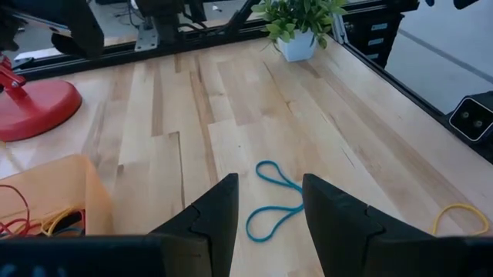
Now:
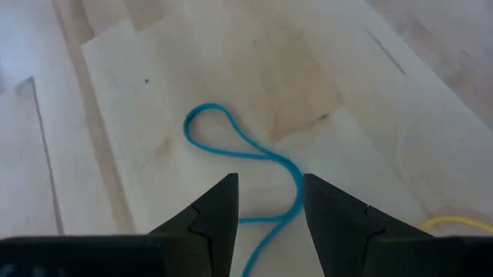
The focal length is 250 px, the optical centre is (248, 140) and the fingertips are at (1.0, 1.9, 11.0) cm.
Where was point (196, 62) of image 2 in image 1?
[265, 144]
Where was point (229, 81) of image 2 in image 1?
[279, 154]
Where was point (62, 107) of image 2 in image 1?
[193, 147]
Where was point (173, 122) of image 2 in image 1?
[250, 165]
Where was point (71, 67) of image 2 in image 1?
[200, 132]
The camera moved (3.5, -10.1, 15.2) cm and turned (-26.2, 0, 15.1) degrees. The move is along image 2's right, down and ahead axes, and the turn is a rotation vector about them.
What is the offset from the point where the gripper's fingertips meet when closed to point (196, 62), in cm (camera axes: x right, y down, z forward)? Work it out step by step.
Same point in image 1: (265, 144)
Lens distortion: small
Corrected for the turn = (265, 144) rotated by (26.2, 0, -15.1) degrees = (251, 18)
Disparity in x = 251 − 196 = 55 px
Pixels from centre = 251 − 248 = 3 px
Depth = (focal length × move right − pixels from centre × move ahead) ÷ disparity = (250 × 3.5 − 3 × 15.2) ÷ 55 = (875 − 45.6) ÷ 55 = 829.4 ÷ 55 = 15.1 cm
Right of the camera = (x − centre x) × depth ÷ focal length = (196 − 248) × 15.1 ÷ 250 = -3.1 cm
Down from the camera = (y − centre y) × depth ÷ focal length = (62 − 140) × 15.1 ÷ 250 = -4.7 cm
Offset = (right, down, depth) − fingertips = (-3.1, -4.7, 15.1) − (1.0, 1.9, 11.0) = (-4.1, -6.6, 4.1) cm
Between the fingers? no
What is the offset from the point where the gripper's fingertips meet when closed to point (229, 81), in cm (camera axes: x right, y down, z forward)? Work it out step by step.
Same point in image 1: (279, 154)
Lens distortion: small
Corrected for the turn = (279, 154) rotated by (26.2, 0, -15.1) degrees = (268, 25)
Disparity in y = 25 − 81 = -56 px
Pixels from centre = 25 − 140 = -115 px
Depth = (focal length × move down − pixels from centre × move ahead) ÷ disparity = (250 × (-10.1) − (-115) × 15.2) ÷ (-56) = (-2525 − (-1748)) ÷ (-56) = -777 ÷ (-56) = 13.9 cm
Right of the camera = (x − centre x) × depth ÷ focal length = (229 − 248) × 13.9 ÷ 250 = -1.1 cm
Down from the camera = (y − centre y) × depth ÷ focal length = (81 − 140) × 13.9 ÷ 250 = -3.3 cm
Offset = (right, down, depth) − fingertips = (-1.1, -3.3, 13.9) − (1.0, 1.9, 11.0) = (-2.1, -5.2, 2.9) cm
Between the fingers? no
